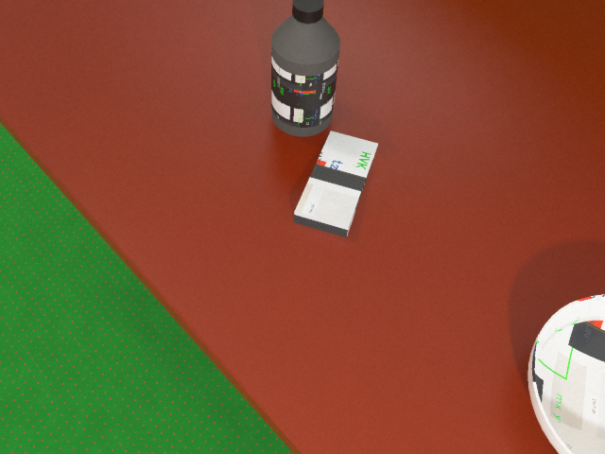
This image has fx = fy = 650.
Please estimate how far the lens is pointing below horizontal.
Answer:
56 degrees
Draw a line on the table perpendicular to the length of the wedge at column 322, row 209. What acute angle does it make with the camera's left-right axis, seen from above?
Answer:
14 degrees
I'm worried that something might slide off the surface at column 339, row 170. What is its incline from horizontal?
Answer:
9 degrees
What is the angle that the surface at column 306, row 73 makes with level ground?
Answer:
90 degrees
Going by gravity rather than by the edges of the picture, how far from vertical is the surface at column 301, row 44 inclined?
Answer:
36 degrees
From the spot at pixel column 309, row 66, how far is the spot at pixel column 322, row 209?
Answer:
6 in
